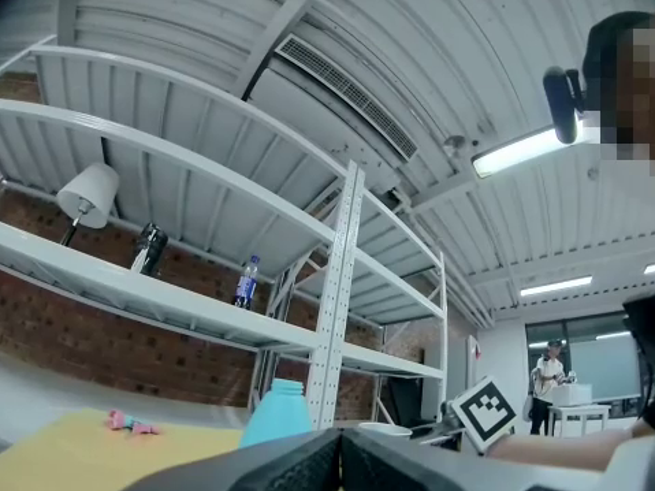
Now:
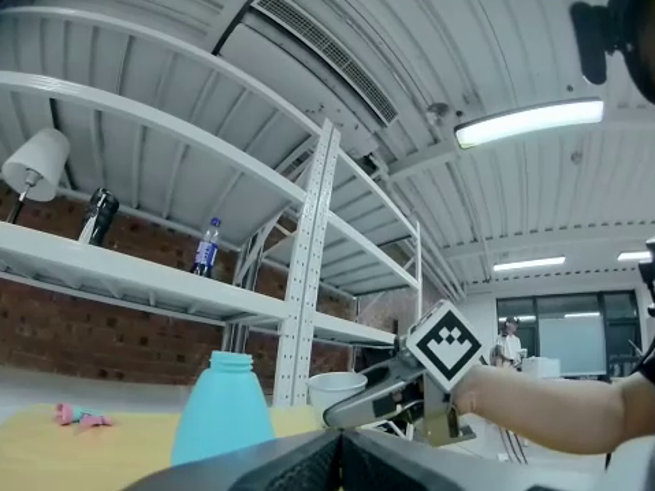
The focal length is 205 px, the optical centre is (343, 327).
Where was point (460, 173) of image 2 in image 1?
[480, 201]
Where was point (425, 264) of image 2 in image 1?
[451, 292]
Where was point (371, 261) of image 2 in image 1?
[396, 293]
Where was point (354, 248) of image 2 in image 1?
[380, 281]
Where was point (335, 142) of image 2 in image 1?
[360, 183]
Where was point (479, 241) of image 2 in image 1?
[504, 266]
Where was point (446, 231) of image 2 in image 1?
[471, 259]
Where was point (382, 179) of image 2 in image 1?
[405, 212]
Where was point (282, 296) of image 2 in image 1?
[313, 326]
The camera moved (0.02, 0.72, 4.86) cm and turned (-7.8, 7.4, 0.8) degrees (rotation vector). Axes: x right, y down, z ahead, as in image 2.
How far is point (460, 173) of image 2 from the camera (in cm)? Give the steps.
Match in image 1: (480, 201)
Lens distortion: too large to triangulate
Estimated depth: about 173.3 cm
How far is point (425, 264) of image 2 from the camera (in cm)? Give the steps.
Match in image 1: (451, 292)
Lens distortion: too large to triangulate
Estimated depth: about 319.4 cm
